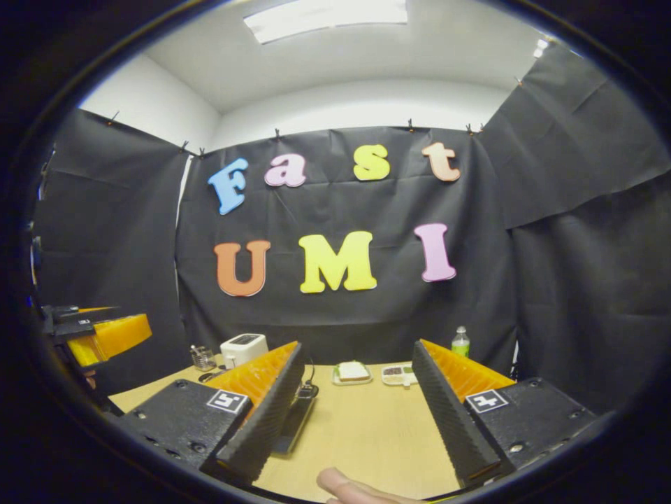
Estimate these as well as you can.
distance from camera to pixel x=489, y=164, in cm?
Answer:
About 102.1 cm.
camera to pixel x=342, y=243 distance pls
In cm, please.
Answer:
Somewhere near 109.2 cm.
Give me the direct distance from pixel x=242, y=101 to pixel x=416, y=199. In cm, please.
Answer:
Roughly 222.5 cm in a straight line.
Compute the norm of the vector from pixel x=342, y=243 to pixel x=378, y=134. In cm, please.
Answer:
81.1 cm or so.
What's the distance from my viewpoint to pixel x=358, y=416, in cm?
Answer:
Its depth is about 46.1 cm.
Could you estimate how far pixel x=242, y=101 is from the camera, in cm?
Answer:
Pixel x=242, y=101 sits about 175.3 cm away.
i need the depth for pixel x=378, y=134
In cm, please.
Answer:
I'd say 120.0 cm.
